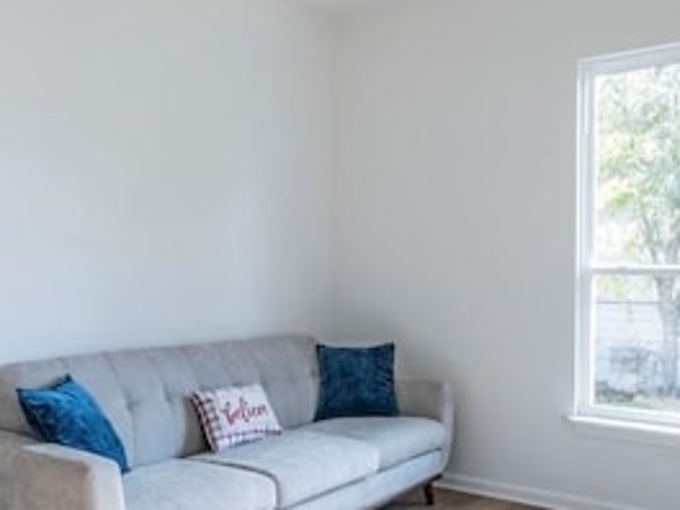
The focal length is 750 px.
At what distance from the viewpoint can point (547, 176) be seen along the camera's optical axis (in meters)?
4.12

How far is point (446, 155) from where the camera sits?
14.7ft

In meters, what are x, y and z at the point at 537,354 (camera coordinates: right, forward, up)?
(1.06, 4.12, -0.55)

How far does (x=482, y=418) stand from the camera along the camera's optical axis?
14.1ft

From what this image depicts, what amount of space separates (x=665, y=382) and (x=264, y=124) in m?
2.59

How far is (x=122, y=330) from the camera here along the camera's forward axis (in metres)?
3.53

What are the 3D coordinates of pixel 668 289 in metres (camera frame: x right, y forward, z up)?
(1.62, 3.84, -0.18)

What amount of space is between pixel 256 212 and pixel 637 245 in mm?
2067

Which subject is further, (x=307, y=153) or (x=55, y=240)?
(x=307, y=153)

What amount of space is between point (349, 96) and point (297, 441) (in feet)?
8.00

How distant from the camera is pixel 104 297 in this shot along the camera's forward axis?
136 inches

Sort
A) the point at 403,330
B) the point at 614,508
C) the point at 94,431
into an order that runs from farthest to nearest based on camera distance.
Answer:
1. the point at 403,330
2. the point at 614,508
3. the point at 94,431

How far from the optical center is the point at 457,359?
14.4ft

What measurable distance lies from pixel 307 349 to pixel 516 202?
1.42 metres

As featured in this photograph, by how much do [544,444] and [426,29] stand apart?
248 centimetres

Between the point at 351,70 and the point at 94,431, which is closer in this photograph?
the point at 94,431

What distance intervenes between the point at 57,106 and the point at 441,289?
2.37m

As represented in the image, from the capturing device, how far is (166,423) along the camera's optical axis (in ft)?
10.6

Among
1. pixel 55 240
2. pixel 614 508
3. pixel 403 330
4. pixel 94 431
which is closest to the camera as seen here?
pixel 94 431

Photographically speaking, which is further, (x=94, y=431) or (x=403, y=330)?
(x=403, y=330)

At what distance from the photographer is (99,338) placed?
3416 millimetres

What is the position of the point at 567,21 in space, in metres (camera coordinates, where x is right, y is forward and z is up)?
(1.18, 4.08, 1.21)

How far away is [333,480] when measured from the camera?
3.17 m
